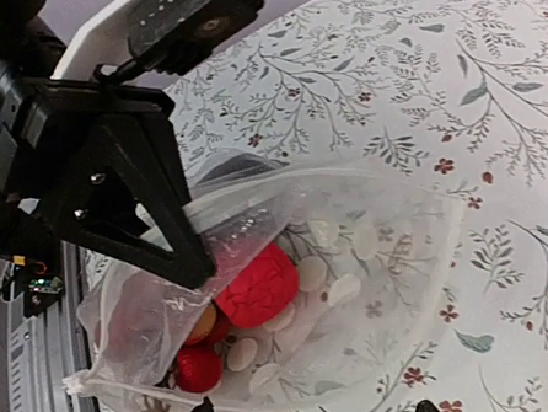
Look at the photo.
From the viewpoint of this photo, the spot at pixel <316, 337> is 12 inches away.
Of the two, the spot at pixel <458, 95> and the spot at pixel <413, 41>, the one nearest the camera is the spot at pixel <458, 95>.
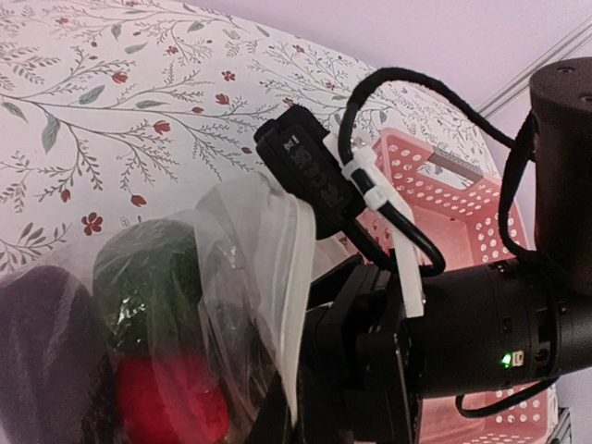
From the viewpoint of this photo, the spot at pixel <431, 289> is 4 inches away.
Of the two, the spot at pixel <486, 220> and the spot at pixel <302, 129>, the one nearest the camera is the spot at pixel <302, 129>.
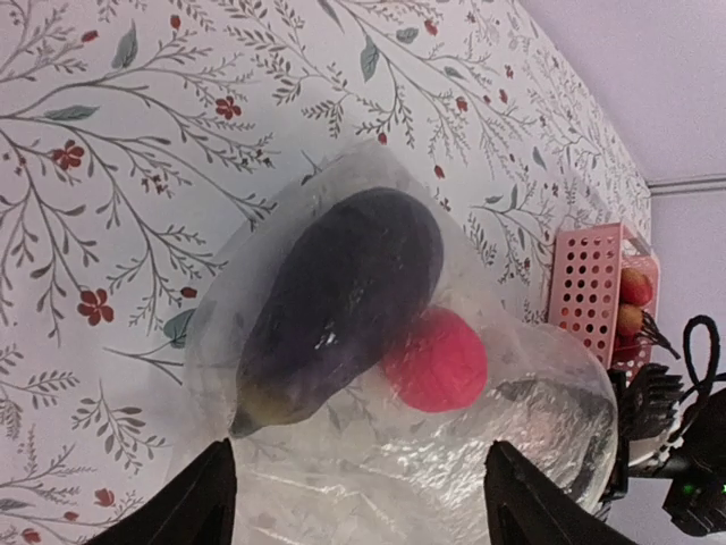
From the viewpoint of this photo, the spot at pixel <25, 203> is 5 inches away.
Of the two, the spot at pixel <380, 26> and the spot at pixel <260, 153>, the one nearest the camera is the spot at pixel <260, 153>.
